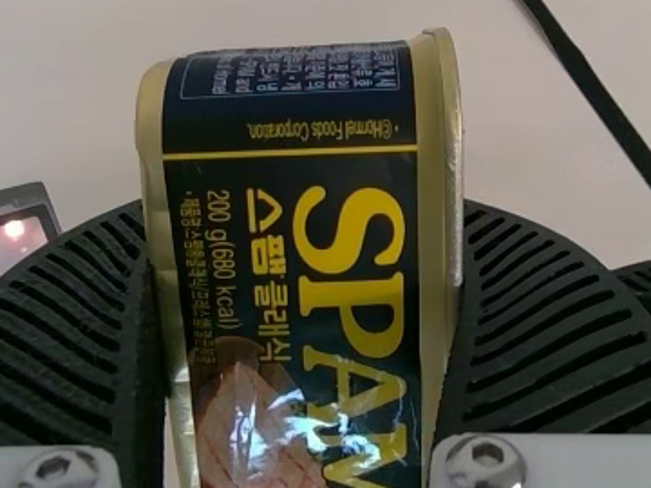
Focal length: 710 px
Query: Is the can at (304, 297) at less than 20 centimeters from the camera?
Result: Yes
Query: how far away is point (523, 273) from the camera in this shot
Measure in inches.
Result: Approximately 4 inches
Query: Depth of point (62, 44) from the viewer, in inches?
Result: Approximately 14 inches
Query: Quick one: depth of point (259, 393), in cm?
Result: Approximately 12 centimeters
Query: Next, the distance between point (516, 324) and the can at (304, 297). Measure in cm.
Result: Approximately 3 centimeters
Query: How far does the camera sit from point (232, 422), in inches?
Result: Approximately 5 inches
